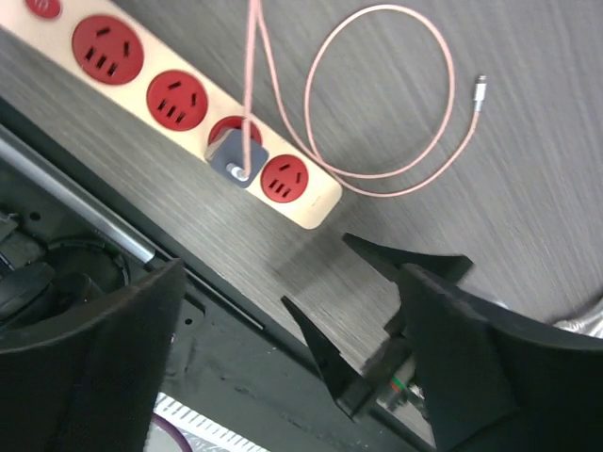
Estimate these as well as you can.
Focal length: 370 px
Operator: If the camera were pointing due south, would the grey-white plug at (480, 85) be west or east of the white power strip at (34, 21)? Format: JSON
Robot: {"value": "west"}
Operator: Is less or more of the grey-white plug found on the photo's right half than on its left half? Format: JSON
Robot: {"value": "more"}
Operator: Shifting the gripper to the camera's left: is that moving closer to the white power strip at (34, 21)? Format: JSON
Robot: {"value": "yes"}
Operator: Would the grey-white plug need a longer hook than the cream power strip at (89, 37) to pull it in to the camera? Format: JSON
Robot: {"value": "yes"}
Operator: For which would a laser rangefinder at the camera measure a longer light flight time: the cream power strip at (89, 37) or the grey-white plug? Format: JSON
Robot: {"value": "the grey-white plug"}
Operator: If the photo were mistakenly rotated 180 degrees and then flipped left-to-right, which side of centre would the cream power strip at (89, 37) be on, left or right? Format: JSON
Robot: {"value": "left"}
